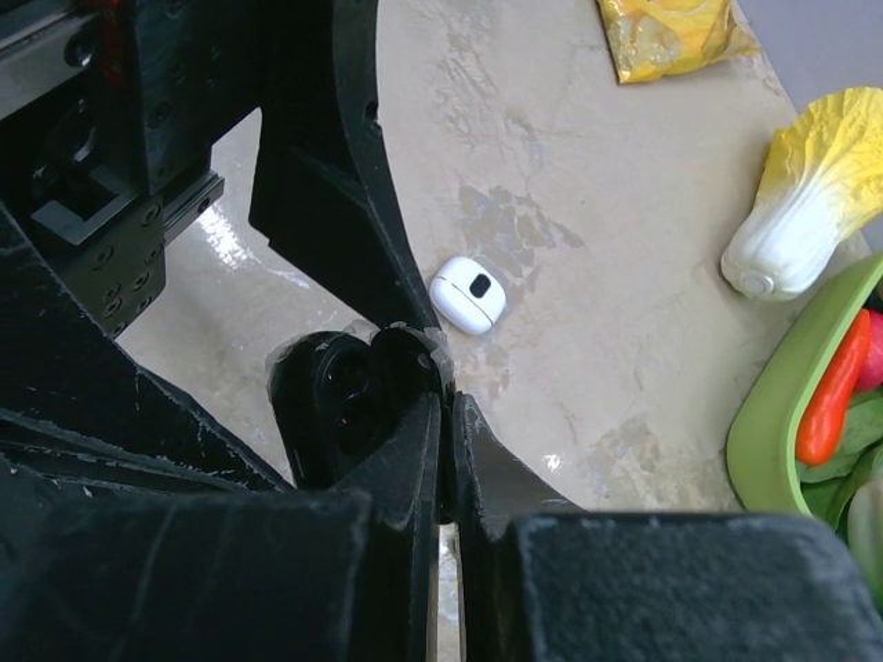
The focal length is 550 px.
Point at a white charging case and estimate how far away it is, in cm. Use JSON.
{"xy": [467, 295], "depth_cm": 37.3}
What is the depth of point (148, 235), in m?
0.133
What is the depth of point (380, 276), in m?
0.164
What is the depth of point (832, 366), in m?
0.451
